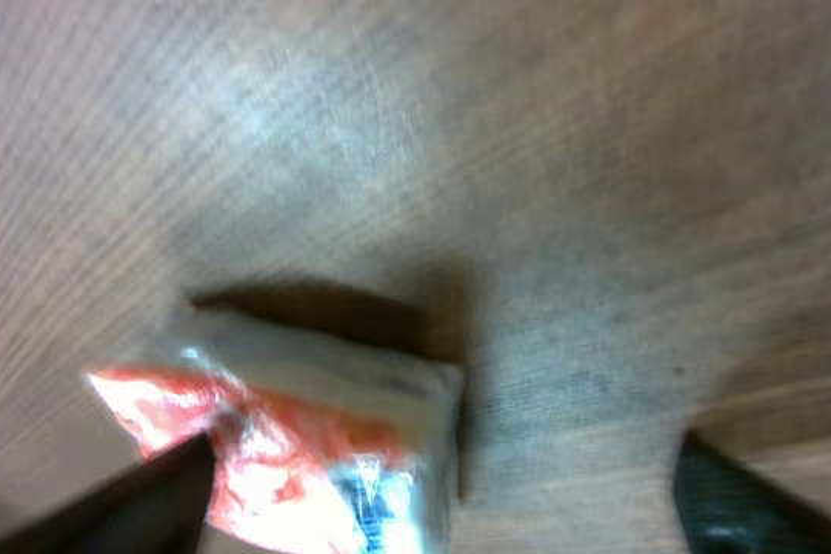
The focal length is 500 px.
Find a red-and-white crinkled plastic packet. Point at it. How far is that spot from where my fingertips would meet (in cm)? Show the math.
Where the fingertips would meet: at (445, 458), depth ≈ 9.5 cm
Red-and-white crinkled plastic packet: at (322, 410), depth ≈ 9.2 cm
Ahead = object depth − fingertip depth = 9.2 − 9.5 = -0.3 cm
Right of the fingertips ≈ -2.3 cm
Down from the fingertips ≈ -1.0 cm
Total distance = √(ahead² + right² + down²) = √((-0.3)² + (-2.3)² + (-1.0)²) = 2.5 cm
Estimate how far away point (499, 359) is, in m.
0.103
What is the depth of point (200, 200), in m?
0.108
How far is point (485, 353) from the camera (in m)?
0.103
